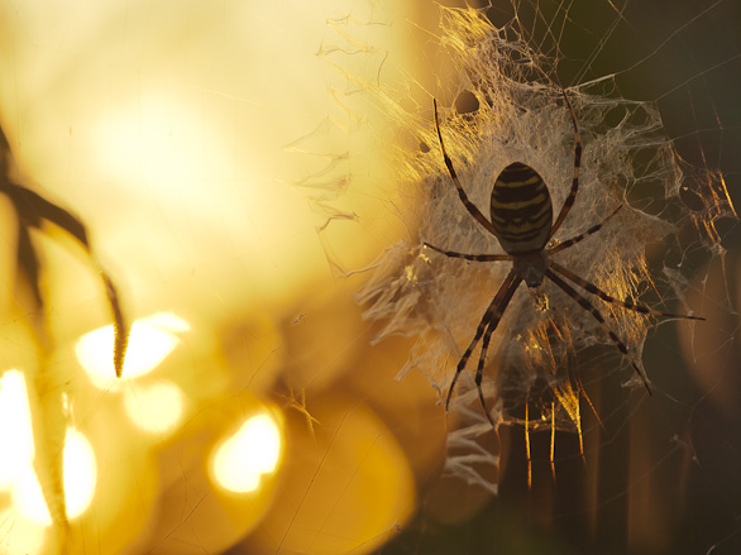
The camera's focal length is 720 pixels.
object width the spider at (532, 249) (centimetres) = 2.4
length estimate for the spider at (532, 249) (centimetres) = 4.4
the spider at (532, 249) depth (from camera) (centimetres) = 9.1
